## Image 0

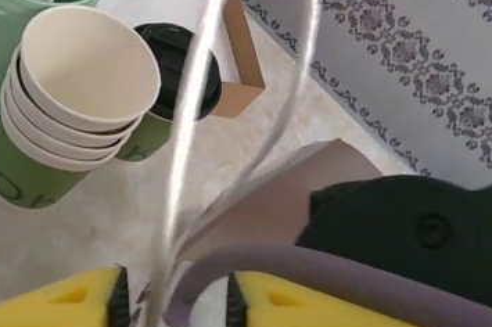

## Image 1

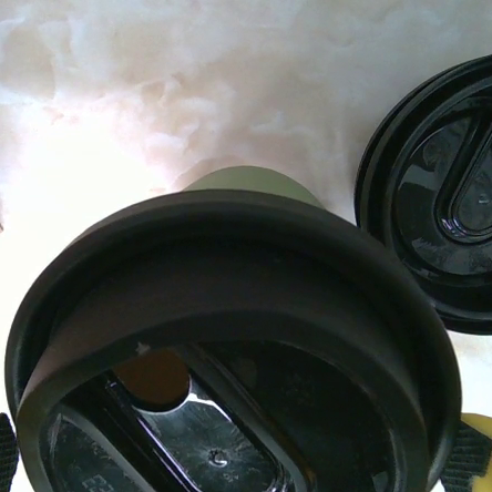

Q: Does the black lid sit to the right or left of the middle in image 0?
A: left
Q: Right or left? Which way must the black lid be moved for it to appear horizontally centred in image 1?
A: left
